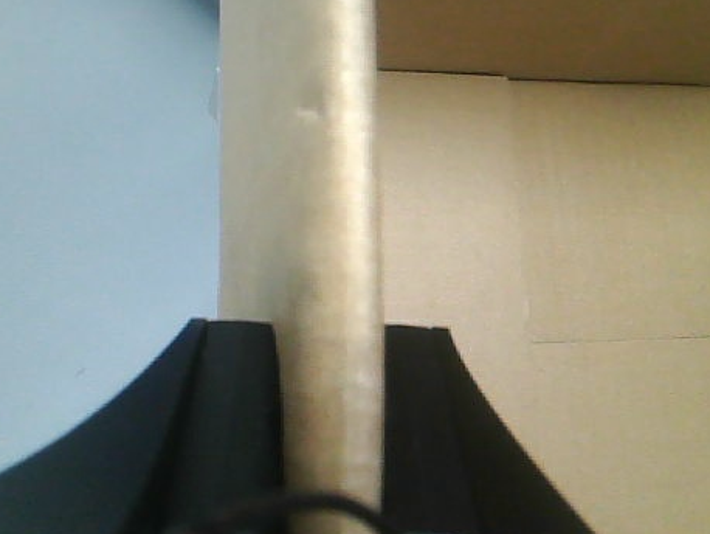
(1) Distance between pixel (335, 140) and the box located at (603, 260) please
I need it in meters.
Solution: 0.381
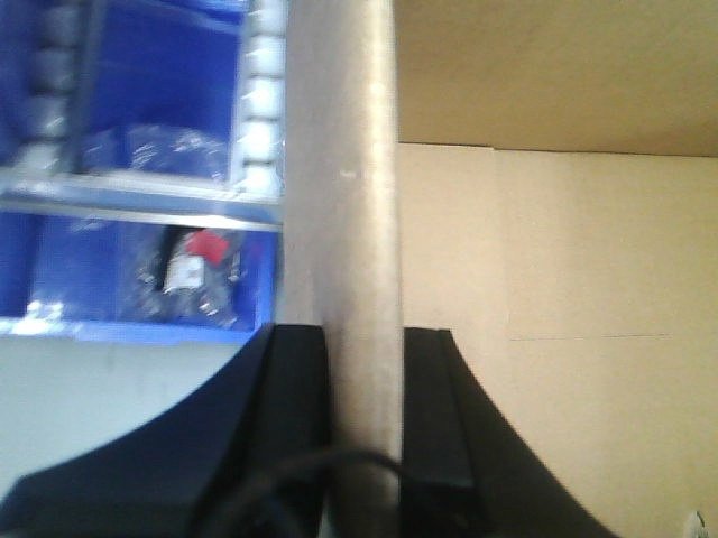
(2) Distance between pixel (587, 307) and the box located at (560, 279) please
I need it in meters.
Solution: 0.024
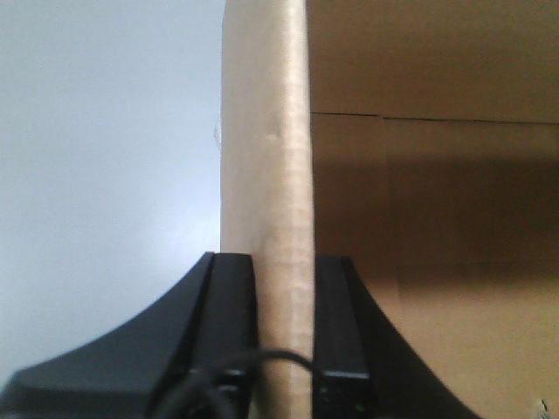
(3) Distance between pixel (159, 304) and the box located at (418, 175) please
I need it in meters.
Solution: 0.316
